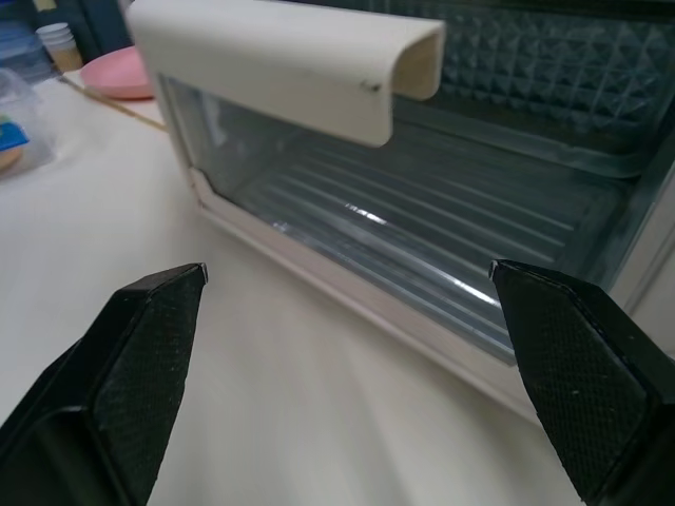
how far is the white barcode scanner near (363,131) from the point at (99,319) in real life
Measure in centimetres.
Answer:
No white barcode scanner visible
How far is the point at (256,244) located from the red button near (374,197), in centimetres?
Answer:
Not in view
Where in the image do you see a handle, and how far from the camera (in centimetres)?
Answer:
(285,63), 12.2 cm
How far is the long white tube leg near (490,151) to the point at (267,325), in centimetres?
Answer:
No long white tube leg visible
